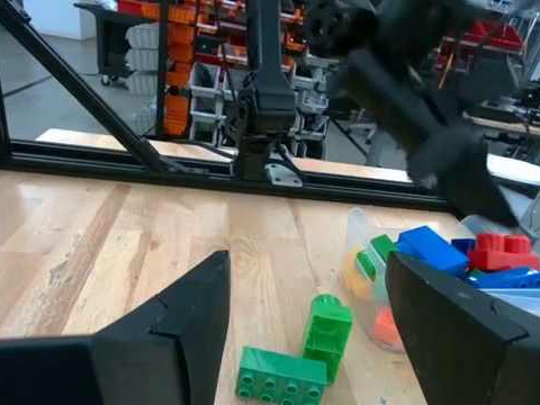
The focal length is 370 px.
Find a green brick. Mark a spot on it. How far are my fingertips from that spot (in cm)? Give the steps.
Where the fingertips would meet: pixel (313, 266), depth ≈ 10.9 cm
Green brick: pixel (281, 378), depth ≈ 26.1 cm
Ahead = object depth − fingertip depth = 26.1 − 10.9 = 15.2 cm
Right of the fingertips ≈ -0.8 cm
Down from the fingertips ≈ 10.7 cm
Distance = √(ahead² + right² + down²) = √(15.2² + (-0.8)² + 10.7²) = 18.6 cm
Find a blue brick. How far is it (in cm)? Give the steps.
Position in the image: (431, 248)
Opposite edges: (406, 231), (464, 271)
Apparent size = √((464 − 406)² + (271 − 231)²) = 70 px
Physical size ≈ 6.1 cm
Depth = focal length × physical size ÷ apparent size = 370 × 6.1 ÷ 70 = 32.2 cm
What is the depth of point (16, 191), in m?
0.454
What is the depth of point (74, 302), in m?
0.321
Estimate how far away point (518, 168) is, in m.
1.895
